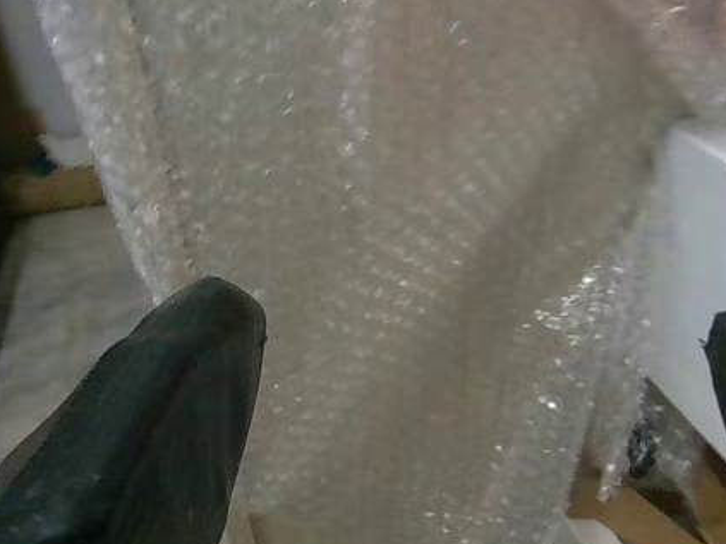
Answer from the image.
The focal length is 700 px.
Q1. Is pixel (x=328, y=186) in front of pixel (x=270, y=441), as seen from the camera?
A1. Yes

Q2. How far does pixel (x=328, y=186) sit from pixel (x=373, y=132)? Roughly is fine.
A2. ~1 inch

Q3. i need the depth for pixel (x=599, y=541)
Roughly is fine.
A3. ~17 inches

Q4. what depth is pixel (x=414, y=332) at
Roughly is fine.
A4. ~13 inches

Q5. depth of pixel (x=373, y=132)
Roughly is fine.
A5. ~10 inches

